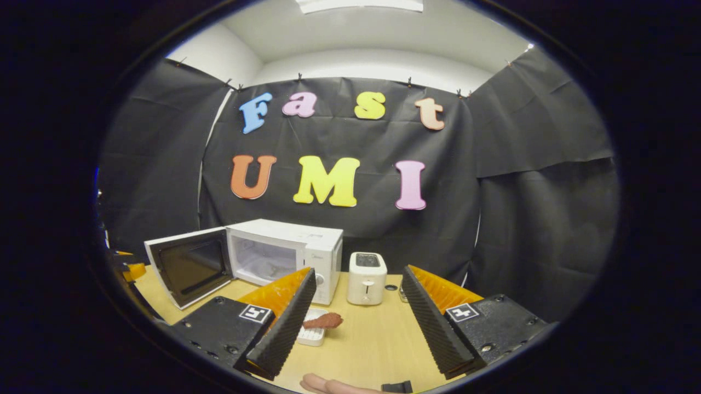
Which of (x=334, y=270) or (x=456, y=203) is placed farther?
(x=456, y=203)

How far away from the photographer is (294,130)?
0.99 metres

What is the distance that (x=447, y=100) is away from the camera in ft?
3.08

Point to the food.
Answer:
(323, 321)

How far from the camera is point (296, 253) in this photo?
0.51m

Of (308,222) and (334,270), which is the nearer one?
(334,270)

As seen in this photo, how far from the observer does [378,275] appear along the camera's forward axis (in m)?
0.52

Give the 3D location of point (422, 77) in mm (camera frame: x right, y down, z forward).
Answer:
(567, -1117, 996)

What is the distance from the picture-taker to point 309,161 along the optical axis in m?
0.98

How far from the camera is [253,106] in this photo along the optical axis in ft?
3.23

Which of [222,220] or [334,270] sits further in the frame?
[222,220]

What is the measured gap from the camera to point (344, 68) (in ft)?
3.44

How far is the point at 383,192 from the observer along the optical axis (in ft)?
3.07

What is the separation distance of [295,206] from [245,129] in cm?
74.3

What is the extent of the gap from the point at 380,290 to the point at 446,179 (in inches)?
30.24

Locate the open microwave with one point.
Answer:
(285, 254)

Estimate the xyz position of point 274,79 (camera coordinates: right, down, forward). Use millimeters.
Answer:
(-647, -1148, 1018)

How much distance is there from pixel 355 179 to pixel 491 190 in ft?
2.56

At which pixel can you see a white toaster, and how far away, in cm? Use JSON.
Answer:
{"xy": [367, 277], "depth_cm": 51.6}

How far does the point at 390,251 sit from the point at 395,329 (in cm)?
55.3
